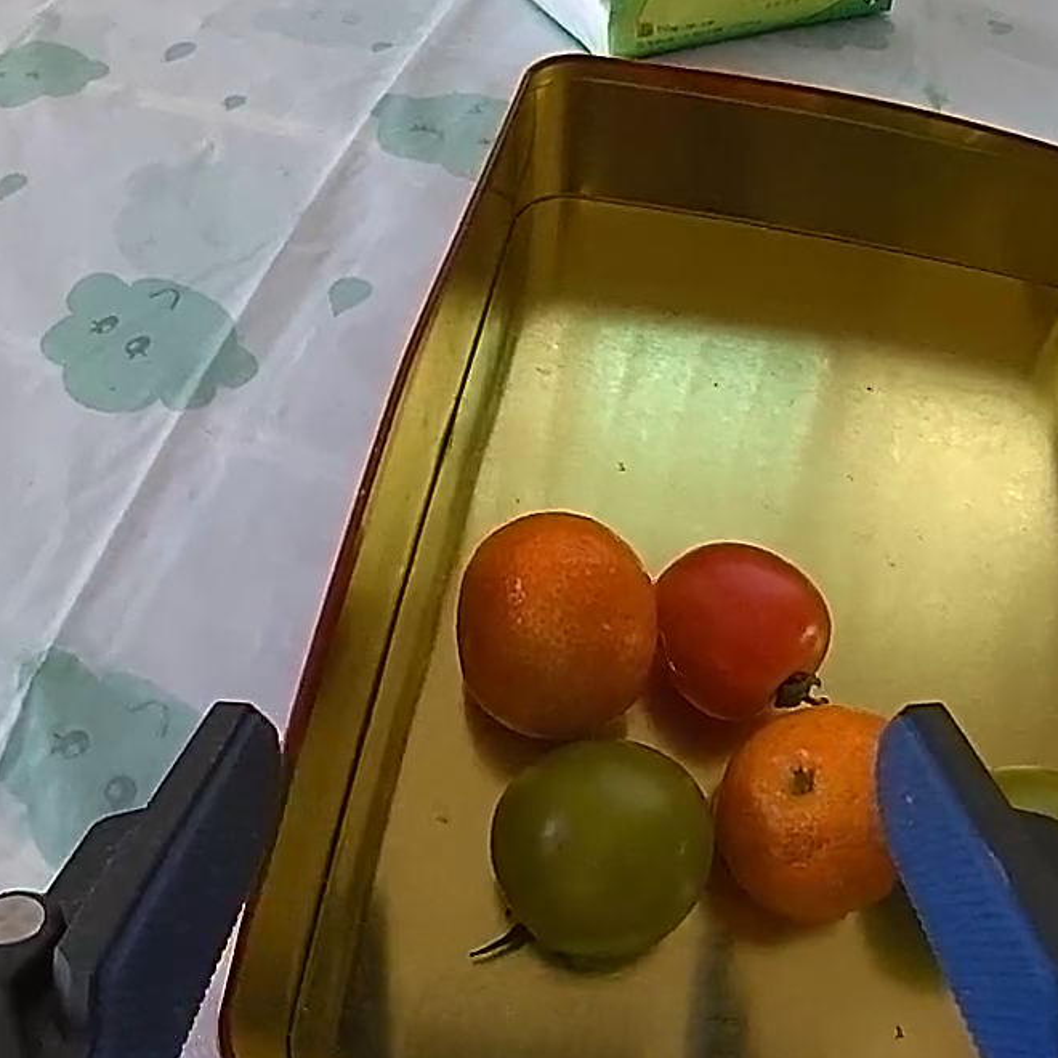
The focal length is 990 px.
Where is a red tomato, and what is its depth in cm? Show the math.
Location: (739, 616)
Opposite edges: (742, 543), (746, 718)
Size in pixels = √((746 - 742)² + (718 - 543)²) = 175 px
Actual size ≈ 3.2 cm
Distance = focal length · actual size / size in pixels = 990 · 3.2 / 175 = 18.1 cm
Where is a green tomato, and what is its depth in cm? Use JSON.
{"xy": [605, 840], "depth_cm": 14.3}
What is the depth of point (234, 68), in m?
0.312
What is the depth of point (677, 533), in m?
0.212
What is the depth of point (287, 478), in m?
0.216
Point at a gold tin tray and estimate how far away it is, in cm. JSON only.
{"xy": [900, 348], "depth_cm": 24.8}
